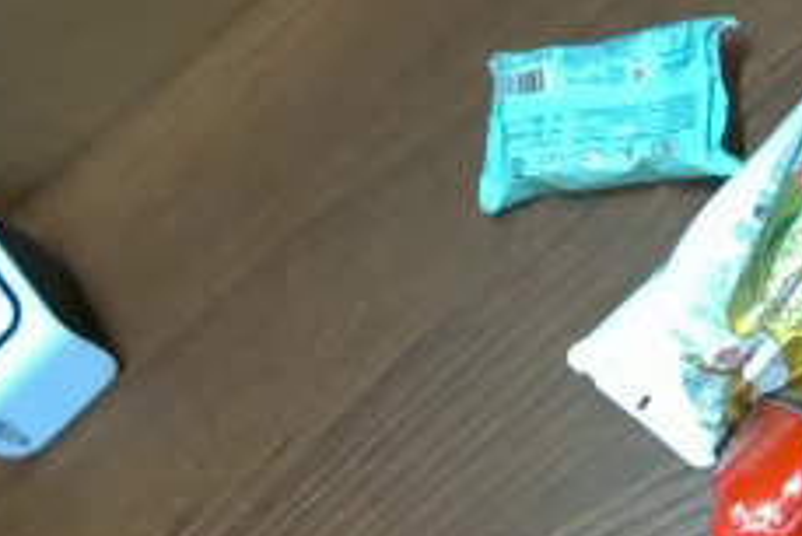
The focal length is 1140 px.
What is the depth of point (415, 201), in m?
0.59
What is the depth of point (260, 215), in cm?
64.1
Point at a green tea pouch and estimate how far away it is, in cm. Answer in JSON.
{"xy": [614, 106], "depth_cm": 53.4}
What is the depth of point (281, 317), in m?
0.61
